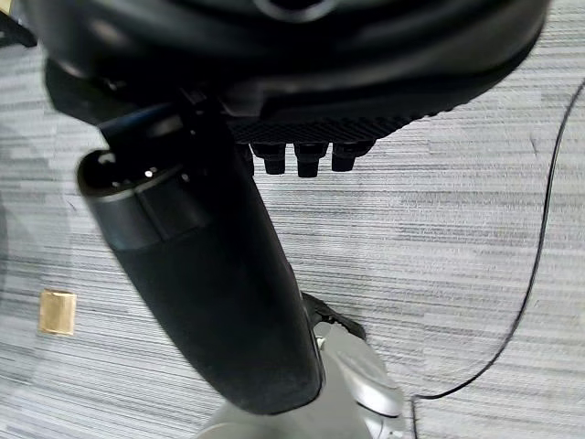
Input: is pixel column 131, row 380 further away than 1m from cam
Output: No
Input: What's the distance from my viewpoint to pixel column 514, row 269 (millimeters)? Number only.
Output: 537
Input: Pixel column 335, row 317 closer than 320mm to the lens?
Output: No
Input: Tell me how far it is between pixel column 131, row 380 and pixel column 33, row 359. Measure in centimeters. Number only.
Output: 32.4
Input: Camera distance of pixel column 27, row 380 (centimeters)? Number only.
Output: 75.6
